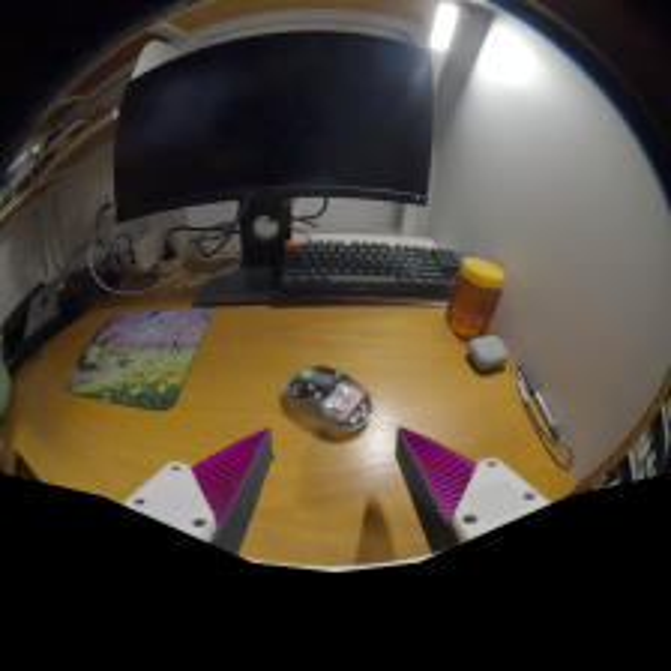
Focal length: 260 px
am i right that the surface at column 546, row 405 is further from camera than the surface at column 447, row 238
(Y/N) N
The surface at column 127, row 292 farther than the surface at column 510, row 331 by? About 6.5 cm.
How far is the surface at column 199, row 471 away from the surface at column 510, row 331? They're about 44.6 cm apart.
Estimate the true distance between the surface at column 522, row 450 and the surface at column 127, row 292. ~74.9 cm
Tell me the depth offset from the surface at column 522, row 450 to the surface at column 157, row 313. That's about 17.1 cm.
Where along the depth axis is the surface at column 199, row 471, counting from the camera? Its depth is about 9.6 cm.
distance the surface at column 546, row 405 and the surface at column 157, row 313 About 66.7 cm, straight-line.
